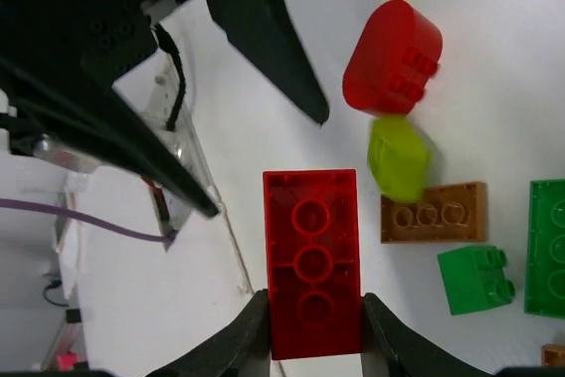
Q1. From the camera's view, which side of the green brick at (475, 283) should I push, left or right, to slide it toward the red lego at (310, 204)?
A1. right

Q2. If a scanner bar swept this photo starting at its right side, which would it pass over sooner, the green brick at (475, 283) or the red lego at (310, 204)?
A2. the green brick

Q3. With a dark bar growing down from the image's top, would the red lego at (310, 204) stay uncovered longer than the green brick at (475, 283)?
A3. no

